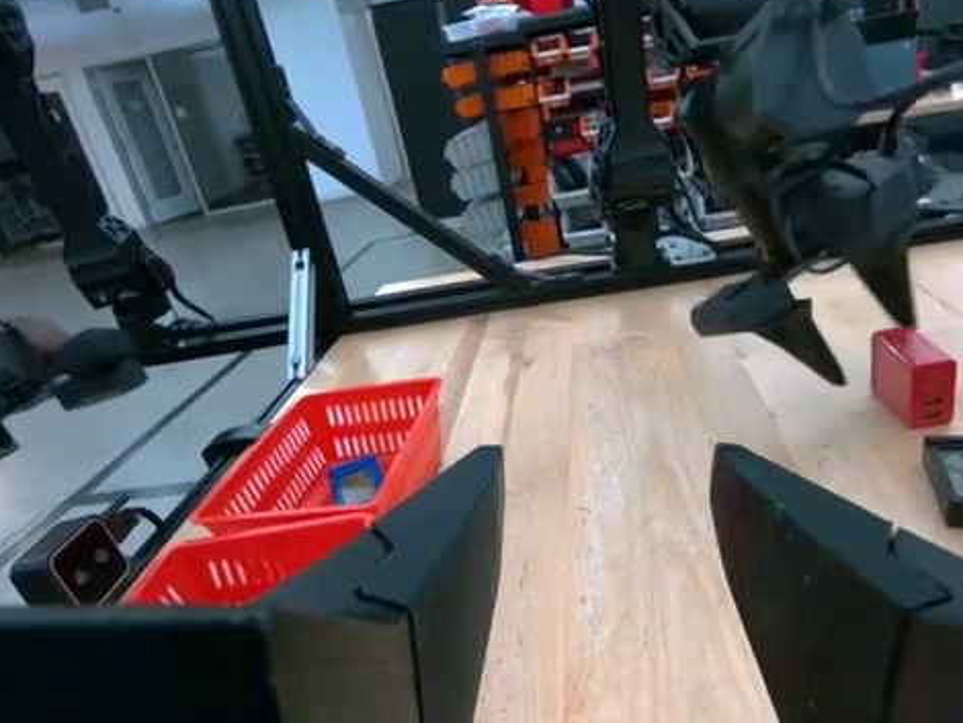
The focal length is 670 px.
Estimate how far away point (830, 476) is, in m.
0.38
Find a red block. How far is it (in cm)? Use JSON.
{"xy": [914, 371], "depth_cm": 39.8}
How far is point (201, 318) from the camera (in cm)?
83.7
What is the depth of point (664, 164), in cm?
67.7
